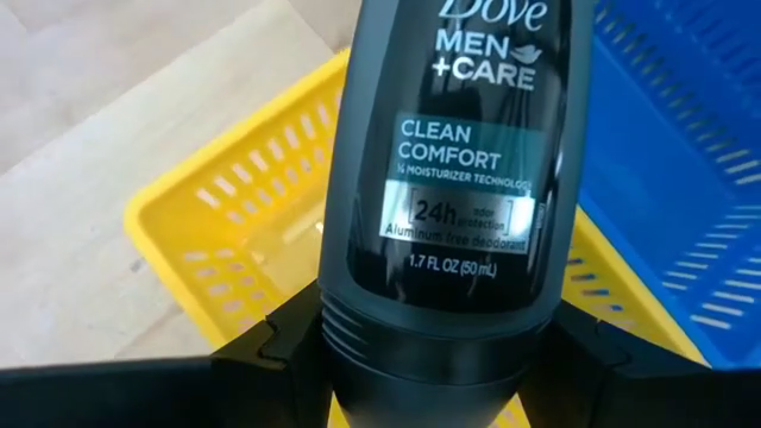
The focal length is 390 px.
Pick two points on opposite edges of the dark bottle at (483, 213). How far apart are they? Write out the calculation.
Actual size ≈ 4.3 cm
Endpoints: (329, 197), (572, 223)
Size in the image = √((572 − 329)² + (223 − 197)²) = 244 px
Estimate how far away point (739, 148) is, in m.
0.18
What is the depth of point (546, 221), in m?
0.06
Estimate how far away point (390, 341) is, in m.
0.07
